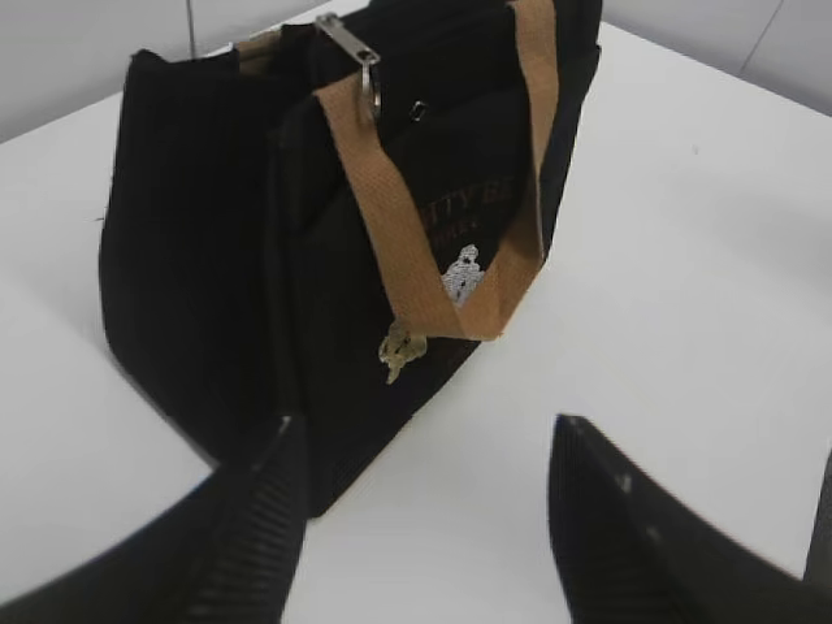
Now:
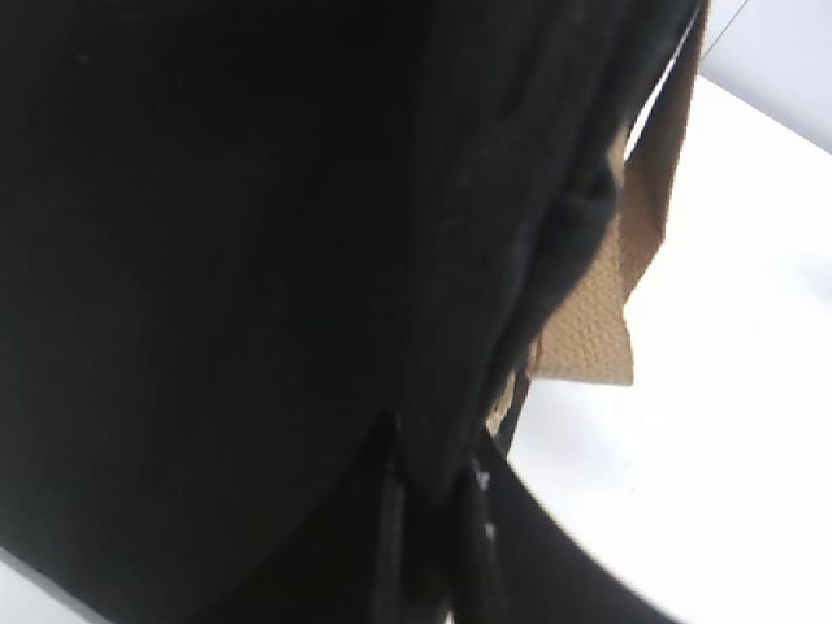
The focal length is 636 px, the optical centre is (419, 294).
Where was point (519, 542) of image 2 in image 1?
on the gripper
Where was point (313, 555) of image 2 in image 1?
on the gripper
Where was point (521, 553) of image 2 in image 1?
on the gripper
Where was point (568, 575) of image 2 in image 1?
on the gripper
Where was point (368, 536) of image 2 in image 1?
on the gripper
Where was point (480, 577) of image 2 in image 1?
on the gripper
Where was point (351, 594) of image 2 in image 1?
on the gripper
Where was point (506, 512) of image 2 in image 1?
on the gripper
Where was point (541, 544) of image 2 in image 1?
on the gripper
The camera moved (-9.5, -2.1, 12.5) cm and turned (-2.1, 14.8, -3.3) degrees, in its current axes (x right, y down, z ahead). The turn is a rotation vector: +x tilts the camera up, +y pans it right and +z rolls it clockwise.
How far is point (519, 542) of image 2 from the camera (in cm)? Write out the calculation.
In image 1: it moves with the camera, so can't triangulate
Estimated depth ≈ 7.7 cm
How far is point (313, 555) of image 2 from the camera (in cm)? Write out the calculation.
In image 1: it moves with the camera, so can't triangulate
Estimated depth ≈ 7.3 cm
